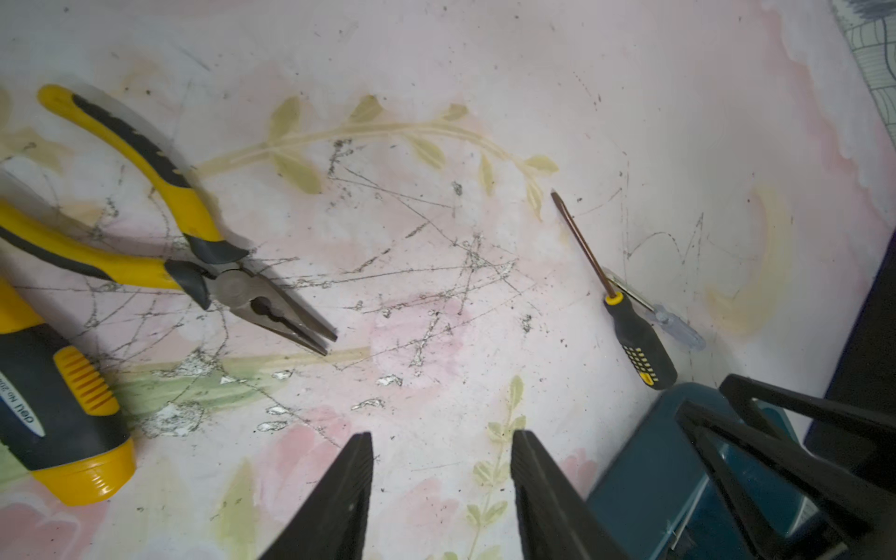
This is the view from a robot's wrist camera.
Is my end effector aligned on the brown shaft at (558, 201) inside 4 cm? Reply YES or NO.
NO
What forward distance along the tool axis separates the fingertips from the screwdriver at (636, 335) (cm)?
Approx. 14.8 cm.
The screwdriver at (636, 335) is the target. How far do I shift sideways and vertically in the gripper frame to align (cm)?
It's 15.9 cm right and 7.1 cm down.
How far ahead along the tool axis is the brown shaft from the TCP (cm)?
17.6 cm in the pointing direction.
